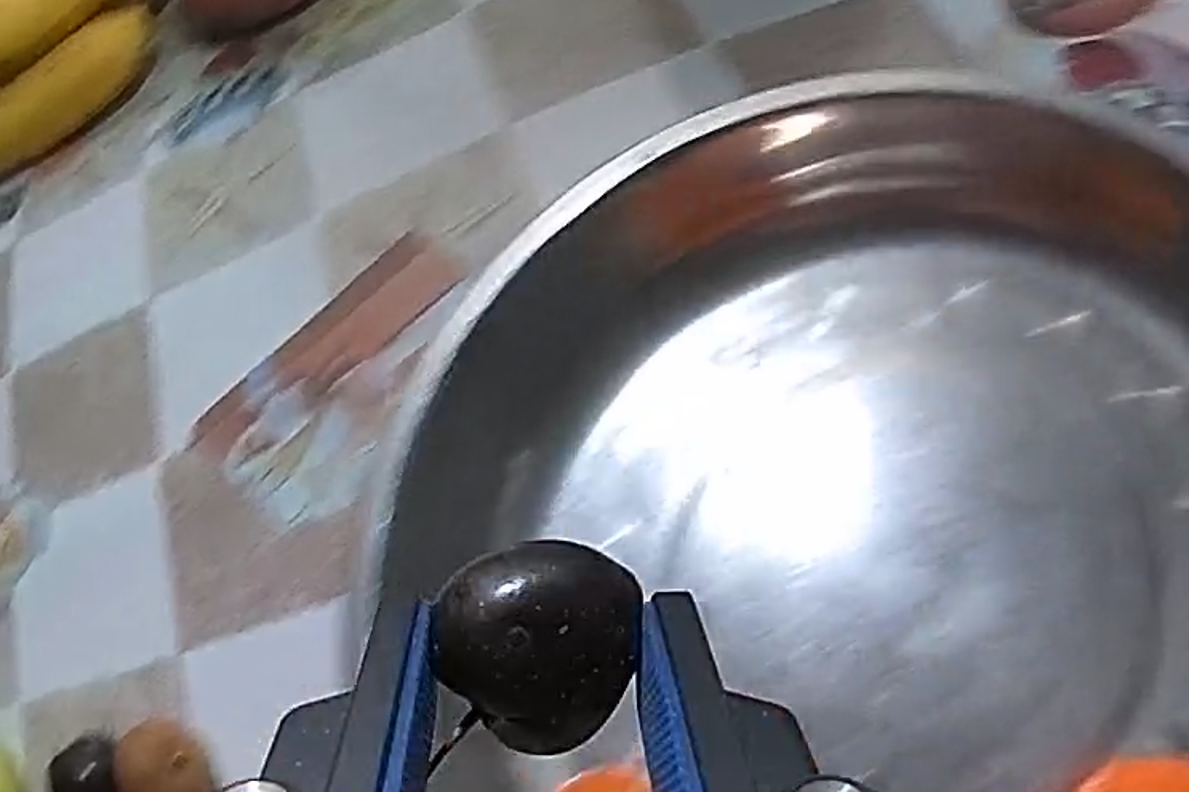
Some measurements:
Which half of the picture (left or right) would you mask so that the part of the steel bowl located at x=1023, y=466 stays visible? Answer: Left
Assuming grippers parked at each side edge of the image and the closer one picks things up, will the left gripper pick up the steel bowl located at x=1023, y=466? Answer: No
